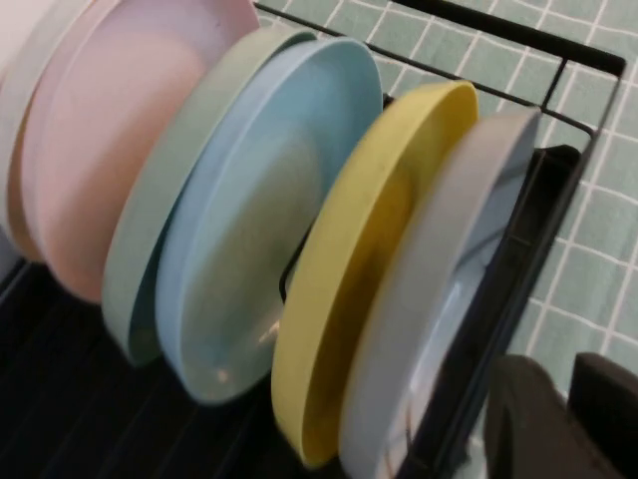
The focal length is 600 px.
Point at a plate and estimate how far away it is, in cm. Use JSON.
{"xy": [264, 174], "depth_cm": 29.6}
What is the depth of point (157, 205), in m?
0.243
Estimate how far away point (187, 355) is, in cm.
27.4
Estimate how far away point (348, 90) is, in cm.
31.5
